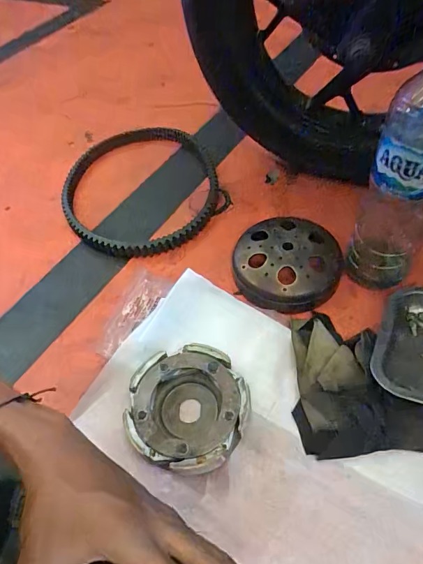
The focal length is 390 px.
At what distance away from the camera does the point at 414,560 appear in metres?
0.362

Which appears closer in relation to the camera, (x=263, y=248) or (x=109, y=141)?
(x=263, y=248)

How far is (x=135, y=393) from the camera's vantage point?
1.493 ft

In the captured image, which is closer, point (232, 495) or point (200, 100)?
point (232, 495)

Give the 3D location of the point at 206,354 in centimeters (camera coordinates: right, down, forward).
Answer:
(-0.6, 8.9, 48.1)

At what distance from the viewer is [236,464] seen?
1.410 ft

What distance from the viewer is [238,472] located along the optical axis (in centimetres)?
42.7

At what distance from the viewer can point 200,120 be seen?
1062 mm

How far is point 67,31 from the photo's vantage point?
4.240 ft

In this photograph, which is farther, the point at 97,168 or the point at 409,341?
the point at 97,168

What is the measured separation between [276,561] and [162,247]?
0.428 meters

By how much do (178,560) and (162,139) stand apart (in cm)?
75.8

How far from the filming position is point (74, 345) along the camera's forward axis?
1.796 ft

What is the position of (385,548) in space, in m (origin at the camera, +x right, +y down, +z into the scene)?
(0.166, 0.254, 0.371)

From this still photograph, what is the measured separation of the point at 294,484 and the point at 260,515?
0.153ft

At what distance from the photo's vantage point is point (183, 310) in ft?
1.667

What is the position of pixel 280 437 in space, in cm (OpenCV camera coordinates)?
(7.8, 17.5, 44.0)

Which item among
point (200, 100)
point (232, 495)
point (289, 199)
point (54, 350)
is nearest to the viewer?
point (232, 495)

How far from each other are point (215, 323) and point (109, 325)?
151 mm

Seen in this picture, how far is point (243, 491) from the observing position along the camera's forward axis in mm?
418

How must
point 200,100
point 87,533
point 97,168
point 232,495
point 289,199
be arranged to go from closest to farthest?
point 87,533 < point 232,495 < point 289,199 < point 97,168 < point 200,100

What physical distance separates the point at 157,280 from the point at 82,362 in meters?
0.159
